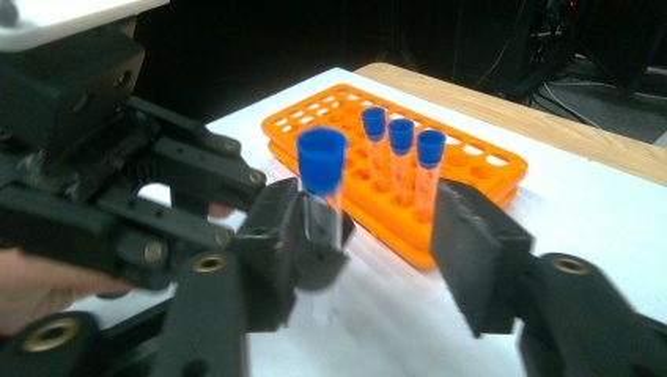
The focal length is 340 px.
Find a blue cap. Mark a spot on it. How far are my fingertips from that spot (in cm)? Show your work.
Where the fingertips would meet: at (359, 207), depth ≈ 11.2 cm
Blue cap: at (320, 142), depth ≈ 10.9 cm
Forward = object depth - fingertip depth = 10.9 - 11.2 = -0.3 cm
Right of the fingertips ≈ -1.3 cm
Down from the fingertips ≈ -2.1 cm
Total distance = sqrt(forward^2 + right^2 + down^2) = sqrt((-0.3)^2 + (-1.3)^2 + (-2.1)^2) = 2.5 cm
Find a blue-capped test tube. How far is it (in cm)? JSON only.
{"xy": [431, 137], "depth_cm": 19.7}
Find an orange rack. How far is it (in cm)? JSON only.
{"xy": [479, 164], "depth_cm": 27.6}
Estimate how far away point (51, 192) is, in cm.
11.0
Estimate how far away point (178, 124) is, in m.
0.154
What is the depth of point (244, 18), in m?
1.030
